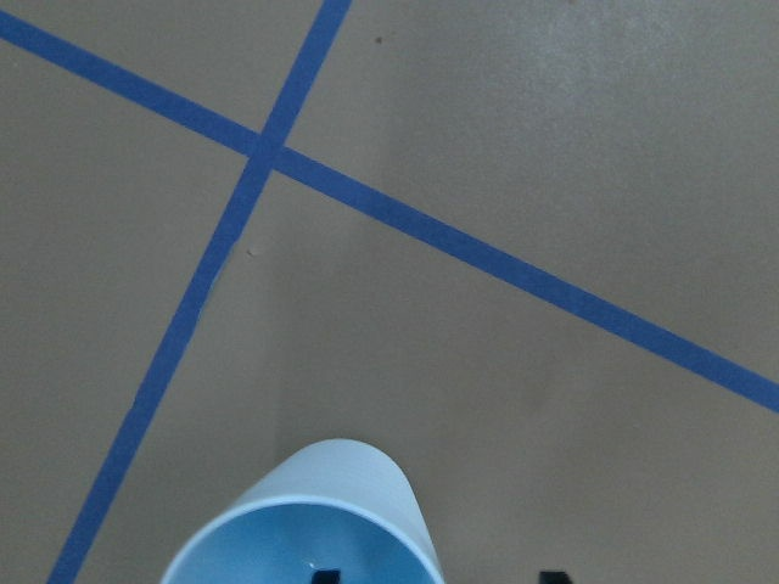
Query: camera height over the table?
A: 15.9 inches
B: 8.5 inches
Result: B: 8.5 inches
